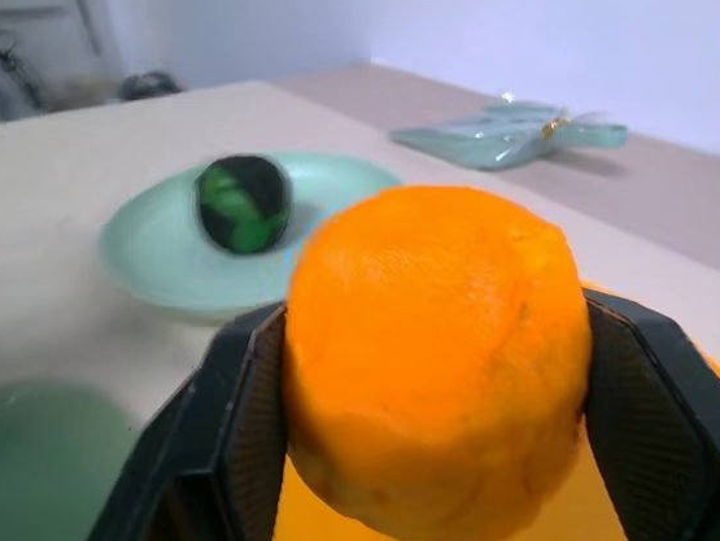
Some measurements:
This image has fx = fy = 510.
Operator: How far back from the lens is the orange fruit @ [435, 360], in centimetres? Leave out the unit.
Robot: 7.2
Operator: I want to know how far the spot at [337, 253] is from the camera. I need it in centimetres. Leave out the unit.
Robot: 8.4
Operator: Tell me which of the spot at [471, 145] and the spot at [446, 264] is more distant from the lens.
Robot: spot at [471, 145]
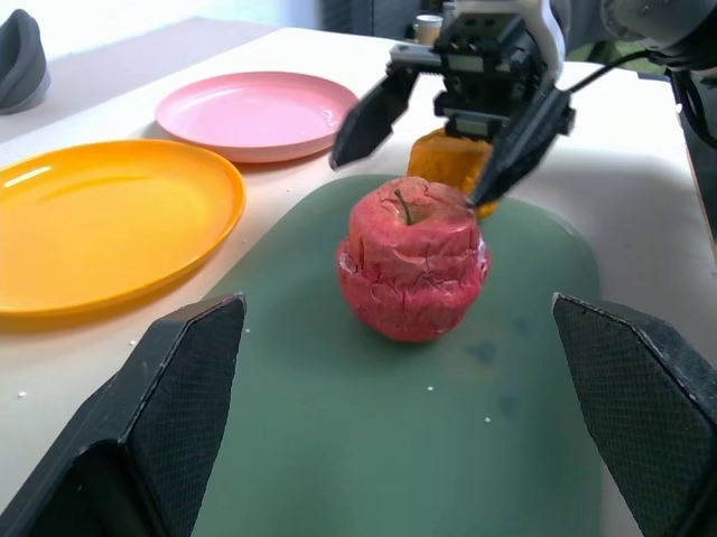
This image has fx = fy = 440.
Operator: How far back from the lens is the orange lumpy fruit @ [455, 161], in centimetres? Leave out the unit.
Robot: 26.8
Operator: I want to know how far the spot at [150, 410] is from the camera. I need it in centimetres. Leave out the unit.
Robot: 6.1
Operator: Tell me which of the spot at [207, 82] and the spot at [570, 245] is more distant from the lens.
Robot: spot at [207, 82]
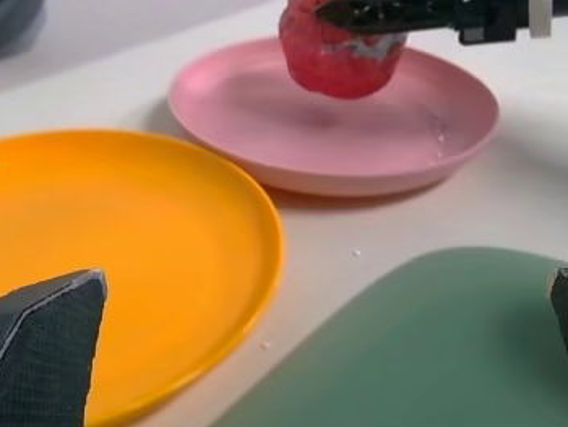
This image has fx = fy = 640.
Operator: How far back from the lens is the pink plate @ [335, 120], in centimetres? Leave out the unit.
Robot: 38.2
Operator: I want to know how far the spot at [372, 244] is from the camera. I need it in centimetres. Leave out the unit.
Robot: 29.6
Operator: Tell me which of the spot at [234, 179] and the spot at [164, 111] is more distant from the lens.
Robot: spot at [164, 111]
